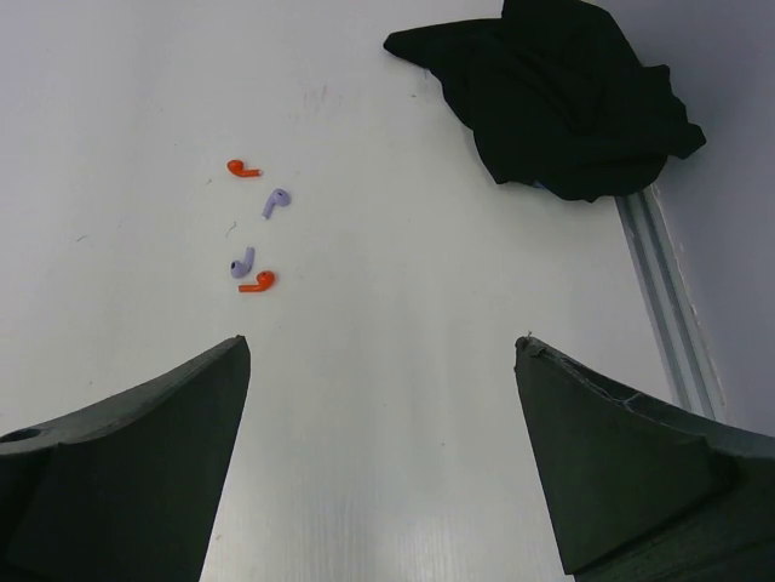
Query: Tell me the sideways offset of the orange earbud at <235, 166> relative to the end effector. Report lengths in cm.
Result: 14.2 cm left
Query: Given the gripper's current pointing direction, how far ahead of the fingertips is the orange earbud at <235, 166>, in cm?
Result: approximately 29.7 cm
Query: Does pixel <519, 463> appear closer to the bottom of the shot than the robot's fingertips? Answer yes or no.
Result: yes
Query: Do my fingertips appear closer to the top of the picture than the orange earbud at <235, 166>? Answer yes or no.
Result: no
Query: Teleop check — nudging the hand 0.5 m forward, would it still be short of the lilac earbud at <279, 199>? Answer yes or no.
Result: no
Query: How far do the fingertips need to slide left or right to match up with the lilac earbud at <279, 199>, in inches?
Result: 3.8 in left
